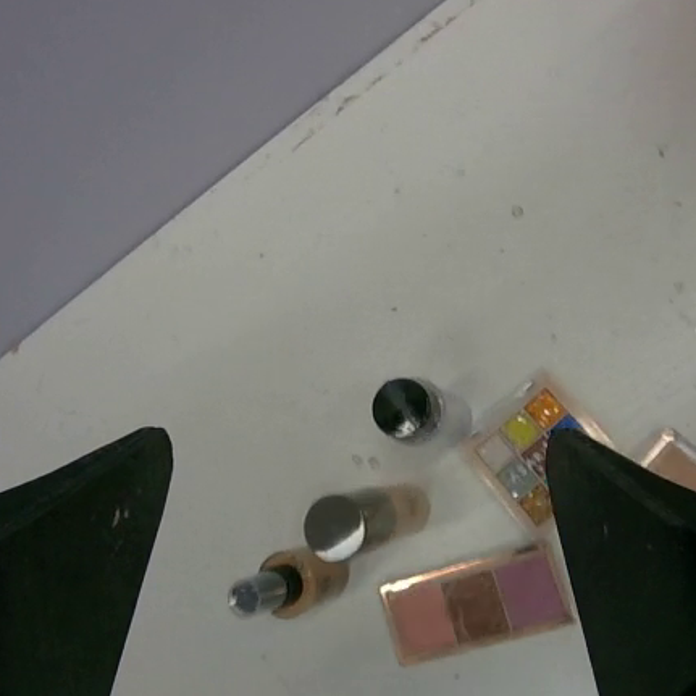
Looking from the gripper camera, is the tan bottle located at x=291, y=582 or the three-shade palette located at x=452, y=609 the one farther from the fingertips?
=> three-shade palette
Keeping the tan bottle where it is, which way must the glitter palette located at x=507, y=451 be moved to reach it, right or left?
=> left
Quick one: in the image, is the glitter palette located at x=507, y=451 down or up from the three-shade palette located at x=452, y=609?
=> up
